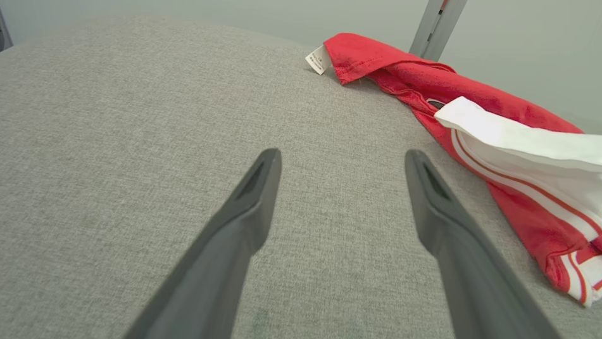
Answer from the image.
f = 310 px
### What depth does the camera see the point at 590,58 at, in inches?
approximately 24.8 in

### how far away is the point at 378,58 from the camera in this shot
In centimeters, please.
approximately 31.0 cm

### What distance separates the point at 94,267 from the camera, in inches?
approximately 6.6 in

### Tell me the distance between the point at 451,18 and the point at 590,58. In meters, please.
approximately 0.368 m

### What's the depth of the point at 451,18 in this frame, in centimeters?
approximately 62.2 cm

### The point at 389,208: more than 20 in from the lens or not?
no

